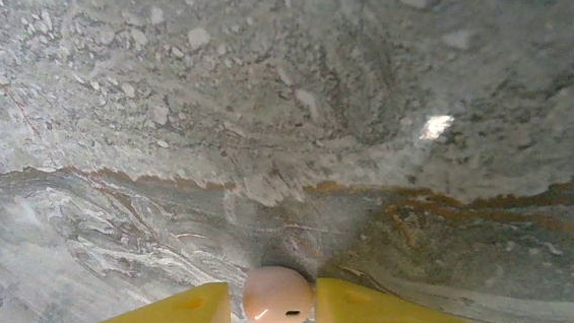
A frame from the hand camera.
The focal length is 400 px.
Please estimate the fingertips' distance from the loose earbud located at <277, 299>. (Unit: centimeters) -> 0.3cm
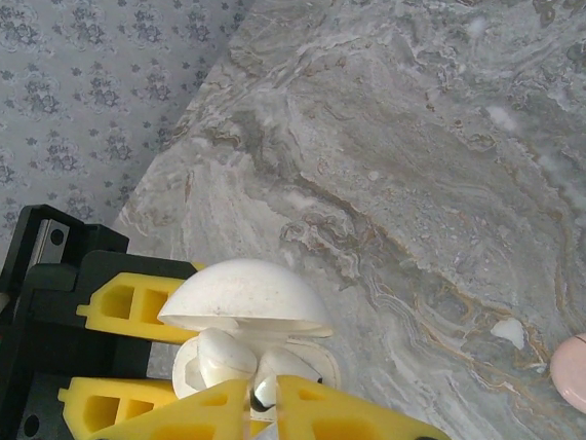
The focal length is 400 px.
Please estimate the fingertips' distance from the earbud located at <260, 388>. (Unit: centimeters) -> 0.4cm
